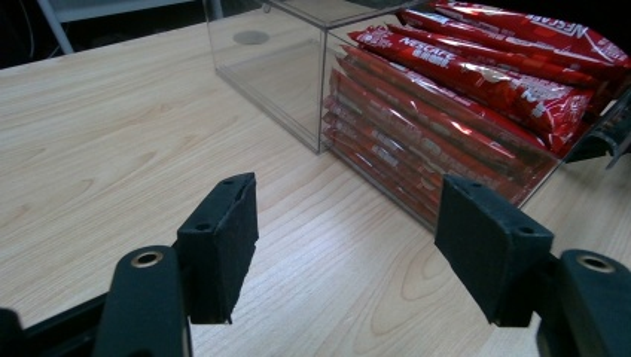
Can you see whether point x=197, y=127 or point x=494, y=341 is farther from the camera?
Answer:
Point x=197, y=127.
How far away from the viewer does point x=378, y=200 sit?
Answer:
9.9 in.
How much distance separates the camera from point x=482, y=256?
Answer:
3.0 in.
Tell me how far into the scene point x=348, y=98 sits, measured from the camera.
Answer:
9.2 in.
Is point x=0, y=247 nearer than 20 in to the camera or not? True or false?
Answer:
True.
How much distance lies between point x=378, y=200 and point x=0, y=247, point to point?
Answer:
10.0 in.
Find the depth of point x=540, y=20.
Answer:
8.8 in.
